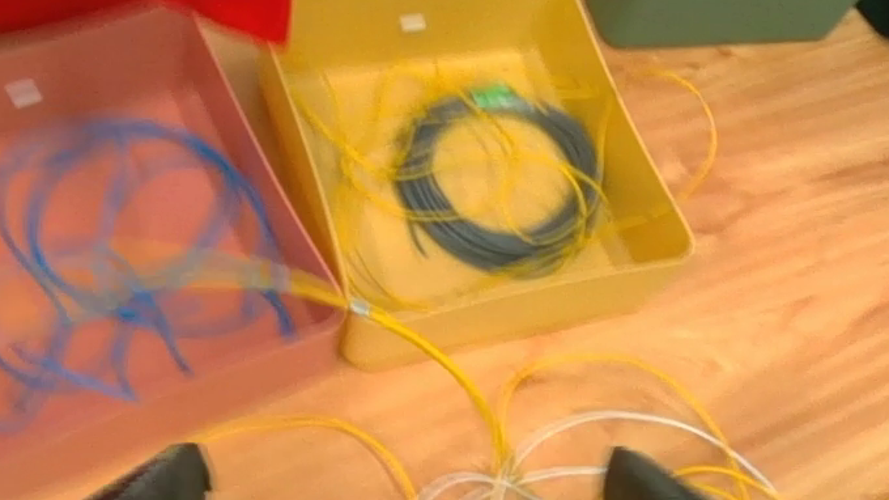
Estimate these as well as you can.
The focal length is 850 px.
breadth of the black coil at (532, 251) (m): 0.116
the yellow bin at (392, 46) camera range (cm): 50.7
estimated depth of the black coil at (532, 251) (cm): 47.0
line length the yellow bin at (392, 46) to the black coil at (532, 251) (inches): 6.1
